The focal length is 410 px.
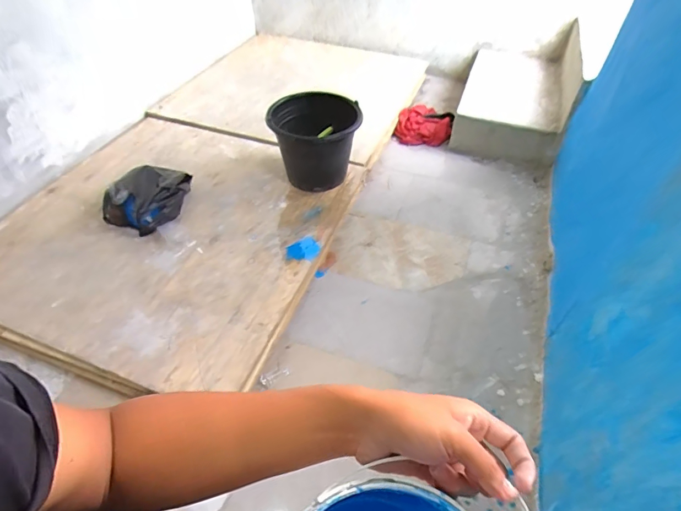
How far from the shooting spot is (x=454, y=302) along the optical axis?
1306mm

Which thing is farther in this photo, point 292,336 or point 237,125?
point 237,125

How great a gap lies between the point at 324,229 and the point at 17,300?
3.035 ft

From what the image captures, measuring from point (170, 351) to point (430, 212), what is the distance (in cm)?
106.4

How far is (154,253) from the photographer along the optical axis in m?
1.334

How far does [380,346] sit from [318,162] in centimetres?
64.8

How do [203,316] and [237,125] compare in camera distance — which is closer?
[203,316]

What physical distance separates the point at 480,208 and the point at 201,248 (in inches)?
42.04

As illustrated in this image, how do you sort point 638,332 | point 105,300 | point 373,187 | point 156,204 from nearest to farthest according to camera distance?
point 638,332 < point 105,300 < point 156,204 < point 373,187

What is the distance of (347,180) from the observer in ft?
5.136

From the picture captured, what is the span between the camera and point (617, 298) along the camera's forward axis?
2.733 ft

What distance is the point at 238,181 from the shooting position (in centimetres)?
159.9

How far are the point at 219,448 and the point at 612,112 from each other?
4.381ft

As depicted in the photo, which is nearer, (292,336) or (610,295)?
(610,295)

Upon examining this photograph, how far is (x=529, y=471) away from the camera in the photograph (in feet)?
1.059

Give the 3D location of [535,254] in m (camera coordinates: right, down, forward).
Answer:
(0.685, -0.003, 1.453)

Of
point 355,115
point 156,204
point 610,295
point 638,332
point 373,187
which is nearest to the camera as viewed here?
point 638,332

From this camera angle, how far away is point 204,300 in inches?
47.63

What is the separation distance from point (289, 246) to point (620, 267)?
0.915m

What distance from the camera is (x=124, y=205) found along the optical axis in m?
1.324

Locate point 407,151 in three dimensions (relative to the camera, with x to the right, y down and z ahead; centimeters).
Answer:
(31.0, -47.9, 189.4)

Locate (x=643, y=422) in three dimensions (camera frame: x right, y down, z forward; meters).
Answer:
(0.469, 0.258, 0.640)

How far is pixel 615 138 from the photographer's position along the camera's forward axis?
1.124m
